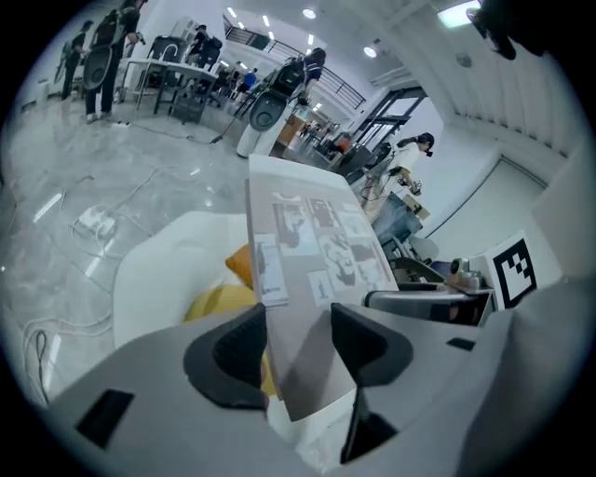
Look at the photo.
Can you tell me which is farther away, the point near (219, 303) or pixel (265, 134)? Reply in plain English.
Comparing how far the point near (219, 303) and pixel (265, 134) are from the camera, the farther is pixel (265, 134).
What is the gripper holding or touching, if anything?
It appears to be holding a flat, pale board or book with pictures printed on it.
How far back from the lens is pixel (407, 229)? Reply in plain English.
Looking through the camera, pixel (407, 229) is about 1.52 m away.
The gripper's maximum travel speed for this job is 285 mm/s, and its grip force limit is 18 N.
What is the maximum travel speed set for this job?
The maximum travel speed is 285 mm/s.
What's the distance from my viewpoint to pixel (413, 211)? Reply in plain English.
The depth of pixel (413, 211) is 1.67 m.
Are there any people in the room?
Yes, several people.
Estimate the distance between the camera and pixel (280, 129). Reply in plain English.
The distance from the camera to pixel (280, 129) comes out to 1.42 m.
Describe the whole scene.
A wrist or hand-held camera looks out over a bright indoor workspace with a shiny grey floor and cables lying on it. Several people stand in the background near tables and equipment, some wearing backpack-like gear. In the foreground, a flat board or book with printed pictures sits between gripper jaws, above a white object with yellow and orange items.
